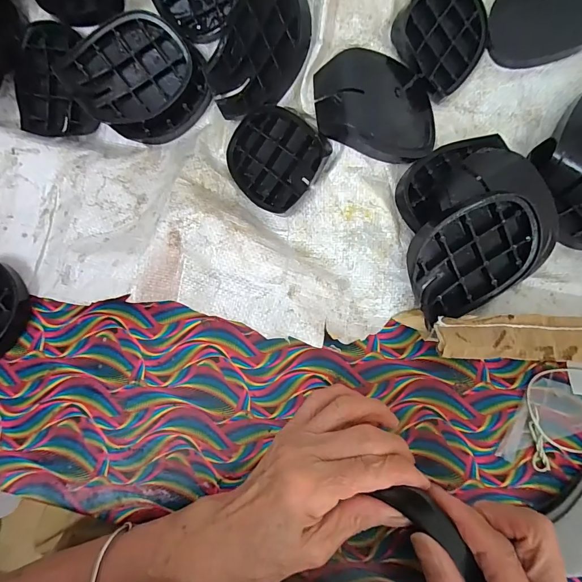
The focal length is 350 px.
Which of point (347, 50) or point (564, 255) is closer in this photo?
point (347, 50)

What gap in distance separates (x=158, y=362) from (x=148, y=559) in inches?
5.84

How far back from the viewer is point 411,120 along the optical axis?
1.079 ft

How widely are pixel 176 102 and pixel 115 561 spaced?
0.41 m

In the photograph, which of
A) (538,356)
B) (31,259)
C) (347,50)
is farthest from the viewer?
(31,259)

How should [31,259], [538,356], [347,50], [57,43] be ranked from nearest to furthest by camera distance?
[538,356] → [347,50] → [31,259] → [57,43]

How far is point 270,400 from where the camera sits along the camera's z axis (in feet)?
1.02

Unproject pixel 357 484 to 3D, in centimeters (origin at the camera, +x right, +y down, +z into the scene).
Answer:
(3.8, 11.0, 19.9)

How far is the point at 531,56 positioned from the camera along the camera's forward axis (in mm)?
356

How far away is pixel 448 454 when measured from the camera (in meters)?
0.30

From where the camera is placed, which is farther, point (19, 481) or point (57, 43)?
point (57, 43)

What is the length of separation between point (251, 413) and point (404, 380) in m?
0.14

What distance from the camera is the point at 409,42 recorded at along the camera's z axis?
13.03 inches

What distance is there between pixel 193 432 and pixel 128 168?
272mm

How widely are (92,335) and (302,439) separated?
0.750 feet

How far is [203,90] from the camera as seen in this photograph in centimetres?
37.5

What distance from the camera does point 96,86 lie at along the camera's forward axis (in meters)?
0.36

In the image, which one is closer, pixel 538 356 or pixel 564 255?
pixel 538 356

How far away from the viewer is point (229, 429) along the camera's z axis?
0.30 m

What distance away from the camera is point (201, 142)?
37.7 centimetres

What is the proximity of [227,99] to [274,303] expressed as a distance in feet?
0.75

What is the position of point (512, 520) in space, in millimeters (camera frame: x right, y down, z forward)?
(125, 130, 198)

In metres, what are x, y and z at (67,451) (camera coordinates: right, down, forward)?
(-0.191, 0.137, 0.300)
